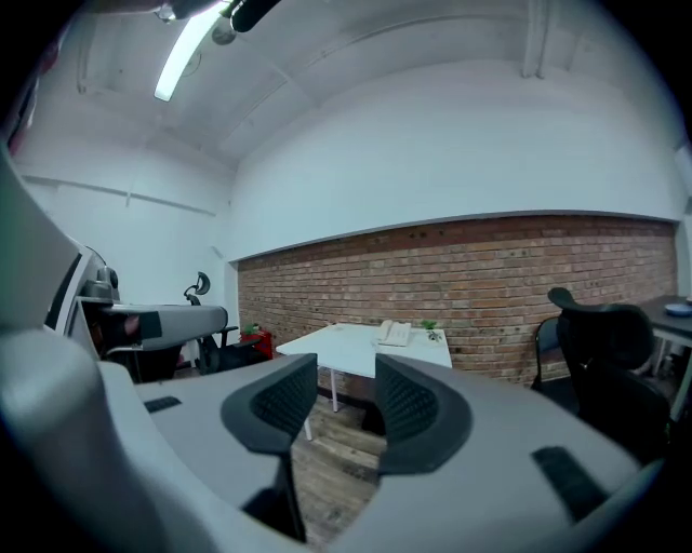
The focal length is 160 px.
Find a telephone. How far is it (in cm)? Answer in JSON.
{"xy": [393, 333], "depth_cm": 81.2}
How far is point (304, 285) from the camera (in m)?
1.457
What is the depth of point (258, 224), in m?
1.643
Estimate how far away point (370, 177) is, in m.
1.036
